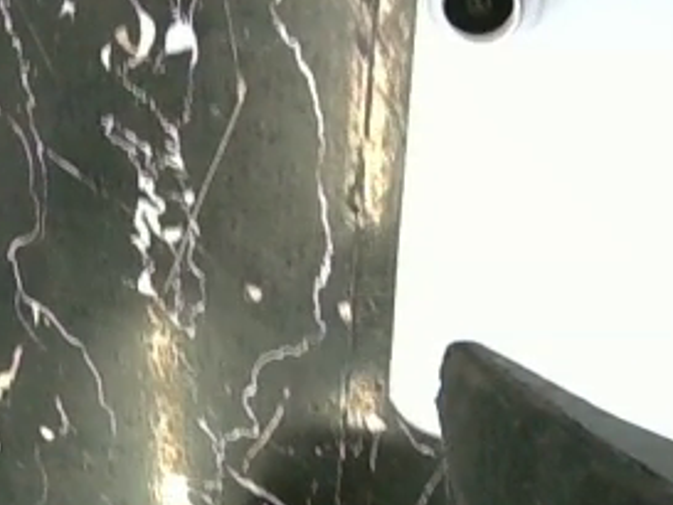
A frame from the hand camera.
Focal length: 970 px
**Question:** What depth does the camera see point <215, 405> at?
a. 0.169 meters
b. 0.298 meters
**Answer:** b

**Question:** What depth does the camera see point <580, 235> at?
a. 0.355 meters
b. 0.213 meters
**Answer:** b

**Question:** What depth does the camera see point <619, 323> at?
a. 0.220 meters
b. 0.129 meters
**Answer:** a

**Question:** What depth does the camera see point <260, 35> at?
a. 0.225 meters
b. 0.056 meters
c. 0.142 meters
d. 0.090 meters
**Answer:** a

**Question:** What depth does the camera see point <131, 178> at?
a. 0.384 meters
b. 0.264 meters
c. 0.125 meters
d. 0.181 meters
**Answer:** b

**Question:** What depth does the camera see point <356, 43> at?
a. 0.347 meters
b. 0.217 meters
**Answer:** b

